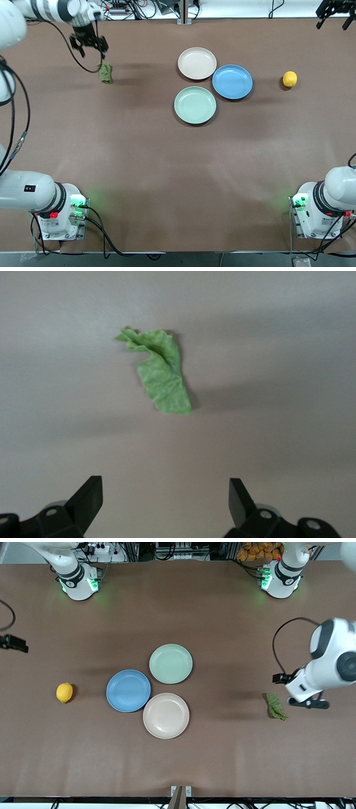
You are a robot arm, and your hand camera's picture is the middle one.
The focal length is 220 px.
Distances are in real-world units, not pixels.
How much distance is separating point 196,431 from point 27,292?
29.0 centimetres

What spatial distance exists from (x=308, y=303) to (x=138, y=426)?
0.285 meters

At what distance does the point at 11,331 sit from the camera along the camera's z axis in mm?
285

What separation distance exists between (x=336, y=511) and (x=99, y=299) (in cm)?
52.1

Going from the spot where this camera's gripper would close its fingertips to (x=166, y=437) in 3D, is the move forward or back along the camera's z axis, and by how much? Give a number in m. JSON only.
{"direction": "forward", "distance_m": 0.174}

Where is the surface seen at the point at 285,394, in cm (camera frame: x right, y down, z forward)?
(15.5, -1.8, 31.4)

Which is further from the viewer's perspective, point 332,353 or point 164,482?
point 164,482

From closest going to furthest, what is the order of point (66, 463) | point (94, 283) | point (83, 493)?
point (83, 493), point (94, 283), point (66, 463)

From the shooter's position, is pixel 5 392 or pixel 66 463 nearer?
pixel 5 392

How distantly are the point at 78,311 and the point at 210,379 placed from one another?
0.195 m

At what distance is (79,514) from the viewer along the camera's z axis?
0.118 m

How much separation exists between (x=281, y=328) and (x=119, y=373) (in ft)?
0.745

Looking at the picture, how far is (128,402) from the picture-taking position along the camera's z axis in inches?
12.57

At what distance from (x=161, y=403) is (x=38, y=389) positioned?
18.2 centimetres

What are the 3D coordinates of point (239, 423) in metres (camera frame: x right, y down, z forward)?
(0.091, 0.026, 0.330)

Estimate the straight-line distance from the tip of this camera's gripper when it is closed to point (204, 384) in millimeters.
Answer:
179

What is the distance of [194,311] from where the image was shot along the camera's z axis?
0.905 ft

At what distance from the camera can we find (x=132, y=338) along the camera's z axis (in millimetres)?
285

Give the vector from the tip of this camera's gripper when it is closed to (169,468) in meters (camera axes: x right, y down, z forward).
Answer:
(-0.007, 0.041, 0.195)

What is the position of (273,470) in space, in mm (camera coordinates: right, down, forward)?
(158, 107, 359)

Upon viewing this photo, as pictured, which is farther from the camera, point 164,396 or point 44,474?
point 44,474

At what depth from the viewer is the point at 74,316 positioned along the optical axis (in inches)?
10.95

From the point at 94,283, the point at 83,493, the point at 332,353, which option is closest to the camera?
the point at 83,493

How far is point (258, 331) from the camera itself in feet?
0.930

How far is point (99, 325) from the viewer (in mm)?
282

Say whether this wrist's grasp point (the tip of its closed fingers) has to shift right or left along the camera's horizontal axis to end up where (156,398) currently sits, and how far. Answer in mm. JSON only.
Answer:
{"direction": "left", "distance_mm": 24}

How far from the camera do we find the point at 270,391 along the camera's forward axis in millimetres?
312
